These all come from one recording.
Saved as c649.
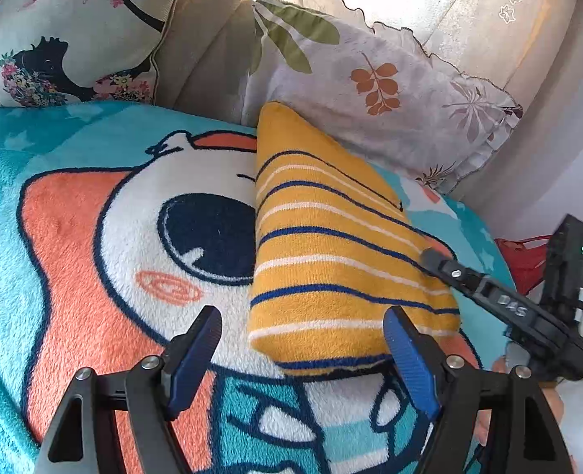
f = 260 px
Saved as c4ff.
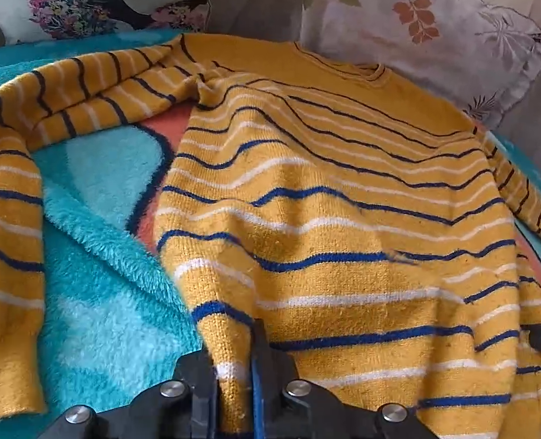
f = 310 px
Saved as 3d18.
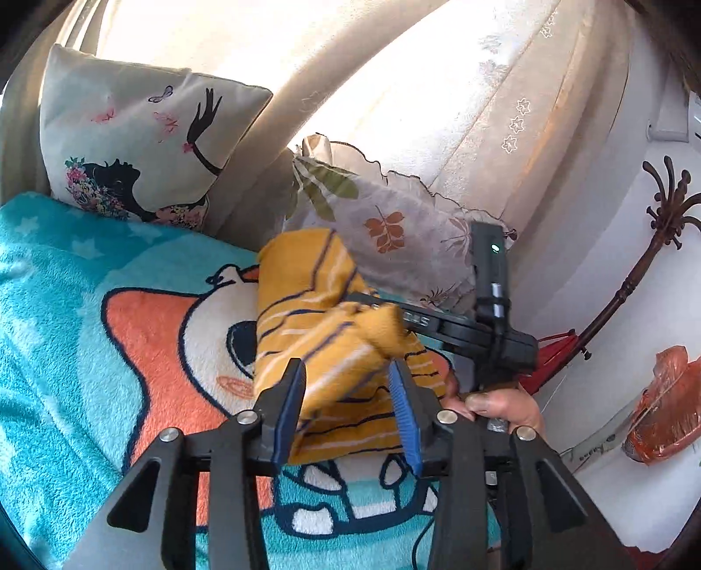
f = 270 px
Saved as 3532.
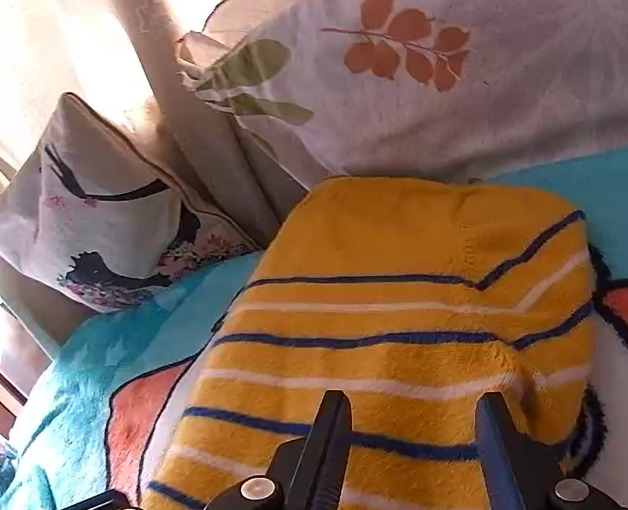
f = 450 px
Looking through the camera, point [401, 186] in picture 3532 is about 29.6 centimeters away.
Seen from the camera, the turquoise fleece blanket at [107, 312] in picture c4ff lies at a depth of 12.3 centimeters.
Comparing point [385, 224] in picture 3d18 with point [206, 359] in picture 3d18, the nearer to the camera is point [206, 359] in picture 3d18.
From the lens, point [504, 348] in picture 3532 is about 14.7 centimeters away.
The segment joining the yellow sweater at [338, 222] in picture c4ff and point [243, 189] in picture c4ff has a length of 5.3 centimeters.
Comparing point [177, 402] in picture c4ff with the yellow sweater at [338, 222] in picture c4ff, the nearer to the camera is point [177, 402] in picture c4ff.
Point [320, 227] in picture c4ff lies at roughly 14.3 centimeters from the camera.
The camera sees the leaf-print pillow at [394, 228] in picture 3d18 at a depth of 43.3 centimeters.
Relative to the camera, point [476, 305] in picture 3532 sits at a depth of 17.3 centimeters.
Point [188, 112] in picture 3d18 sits 20.8 centimeters from the camera.
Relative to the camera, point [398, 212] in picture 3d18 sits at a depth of 41.9 centimeters.
